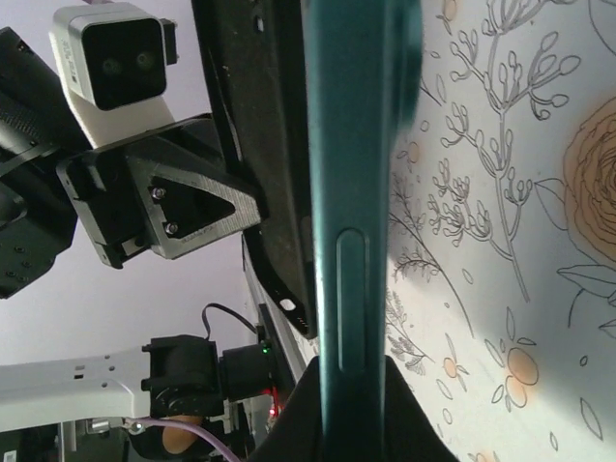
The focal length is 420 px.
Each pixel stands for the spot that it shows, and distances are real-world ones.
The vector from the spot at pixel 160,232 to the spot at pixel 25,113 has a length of 11.3 cm.
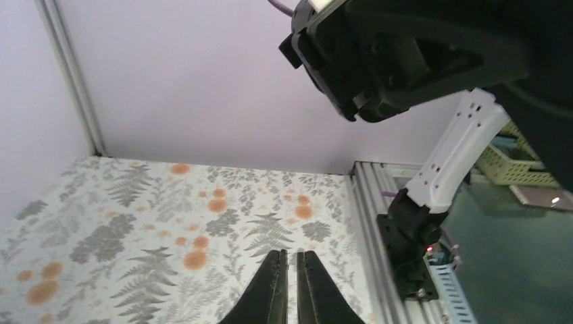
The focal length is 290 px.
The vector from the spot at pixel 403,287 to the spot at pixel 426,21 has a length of 51.2 cm.
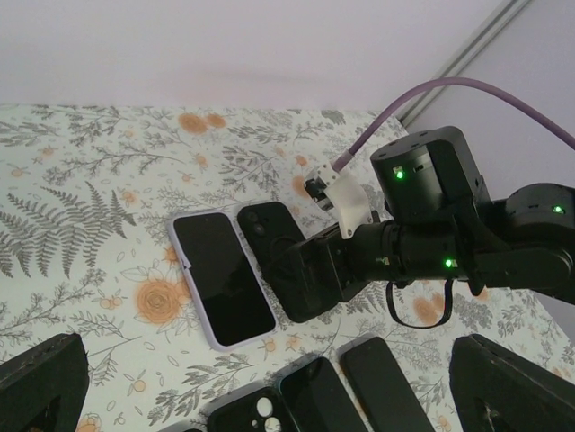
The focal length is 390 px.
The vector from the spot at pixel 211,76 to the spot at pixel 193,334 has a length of 33.9 cm.
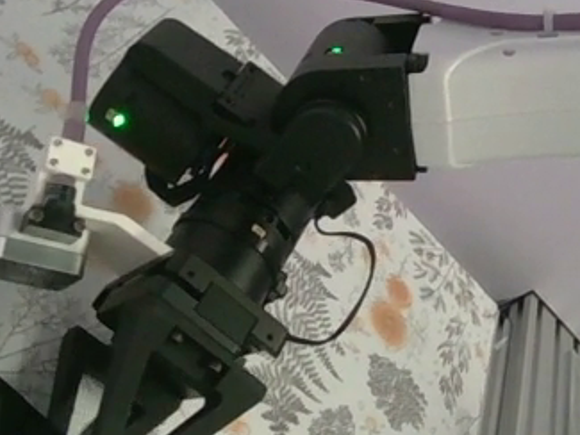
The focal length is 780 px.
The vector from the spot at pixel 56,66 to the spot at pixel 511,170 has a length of 43.7 cm.
